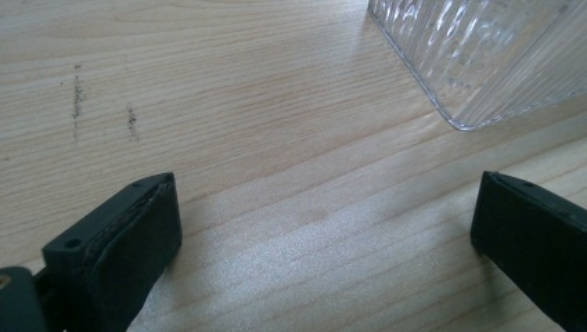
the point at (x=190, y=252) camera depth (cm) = 10
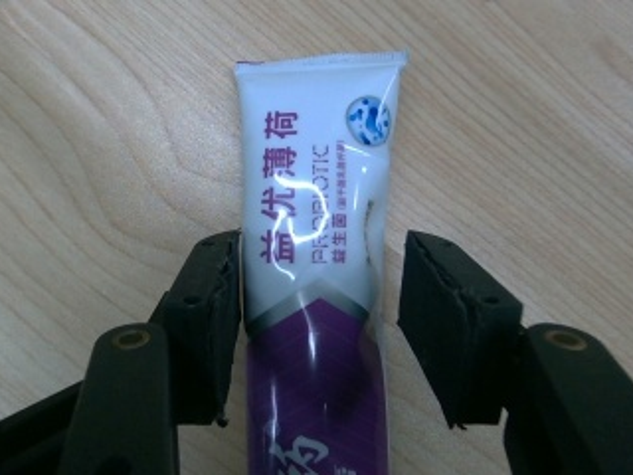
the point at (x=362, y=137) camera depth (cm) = 11
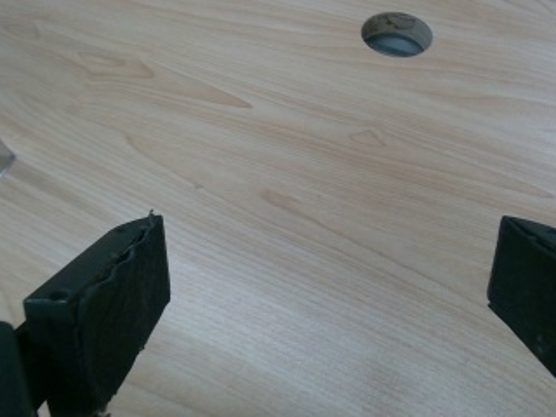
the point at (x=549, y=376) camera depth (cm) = 15
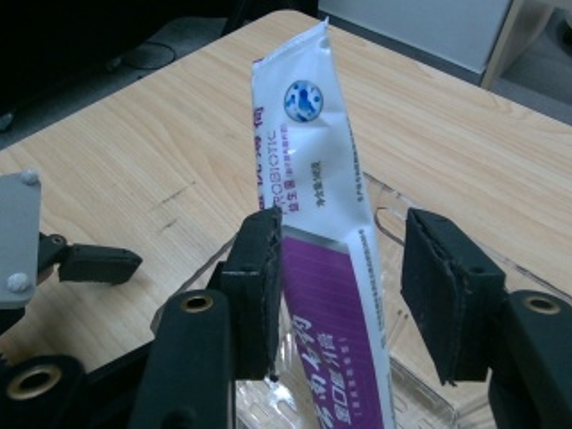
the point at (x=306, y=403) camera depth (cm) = 20
